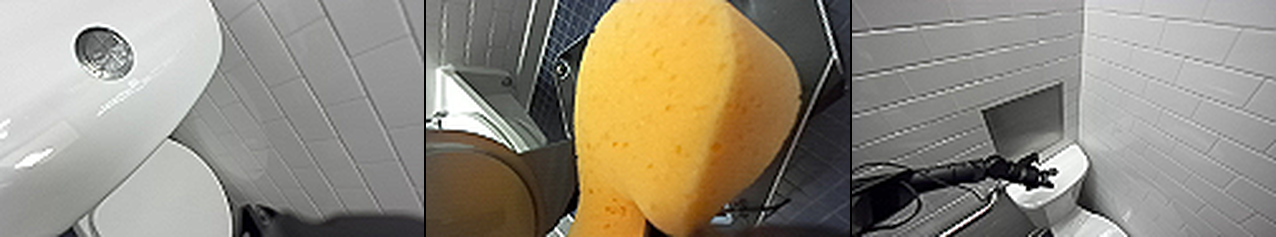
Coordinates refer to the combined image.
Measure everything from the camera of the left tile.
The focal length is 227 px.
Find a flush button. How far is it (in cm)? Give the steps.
Position in the image: (104, 54)
Edges: (87, 70), (120, 37)
Size in pixels = √((120 − 87)² + (70 − 37)²) = 47 px
Physical size ≈ 4.9 cm
Depth = focal length × physical size / size in pixels = 227 × 4.9 / 47 = 23.7 cm
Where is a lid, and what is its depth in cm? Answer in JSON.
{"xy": [165, 202], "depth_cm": 63.0}
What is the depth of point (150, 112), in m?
0.247
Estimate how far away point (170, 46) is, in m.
0.275
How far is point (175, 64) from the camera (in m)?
0.276
